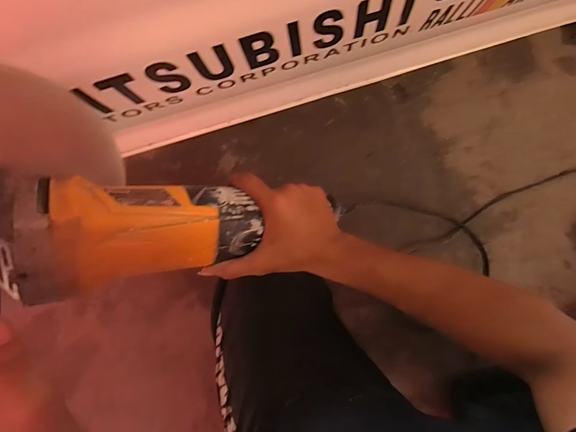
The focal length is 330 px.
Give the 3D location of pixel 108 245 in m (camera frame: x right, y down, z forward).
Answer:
(-0.140, 0.023, 0.279)

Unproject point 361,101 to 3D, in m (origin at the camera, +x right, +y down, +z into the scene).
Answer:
(0.181, -0.281, 0.802)

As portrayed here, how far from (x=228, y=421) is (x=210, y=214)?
280 millimetres

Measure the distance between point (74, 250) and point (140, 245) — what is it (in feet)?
0.150

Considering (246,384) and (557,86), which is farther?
(557,86)

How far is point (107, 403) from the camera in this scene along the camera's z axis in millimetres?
778

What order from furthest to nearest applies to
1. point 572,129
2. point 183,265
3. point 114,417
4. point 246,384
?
point 114,417, point 572,129, point 246,384, point 183,265

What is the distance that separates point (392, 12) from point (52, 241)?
0.365m

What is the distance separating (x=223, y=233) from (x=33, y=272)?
0.466 feet

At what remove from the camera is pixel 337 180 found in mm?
825

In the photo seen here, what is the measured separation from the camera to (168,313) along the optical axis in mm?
789

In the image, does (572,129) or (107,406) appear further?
(107,406)

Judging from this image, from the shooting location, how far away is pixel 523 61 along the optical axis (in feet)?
2.445

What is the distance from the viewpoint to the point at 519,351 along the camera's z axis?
0.285 meters

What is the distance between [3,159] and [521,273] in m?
0.867

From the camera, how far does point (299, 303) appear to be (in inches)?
16.89

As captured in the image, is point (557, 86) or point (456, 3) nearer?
point (456, 3)

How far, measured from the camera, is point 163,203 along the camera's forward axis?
311 mm

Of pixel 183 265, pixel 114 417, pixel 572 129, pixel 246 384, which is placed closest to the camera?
pixel 183 265

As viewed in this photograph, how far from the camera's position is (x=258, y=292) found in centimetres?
44.7

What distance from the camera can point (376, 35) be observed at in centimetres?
36.8

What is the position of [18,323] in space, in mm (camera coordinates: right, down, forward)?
(-580, 234, 790)

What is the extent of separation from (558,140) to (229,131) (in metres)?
0.759
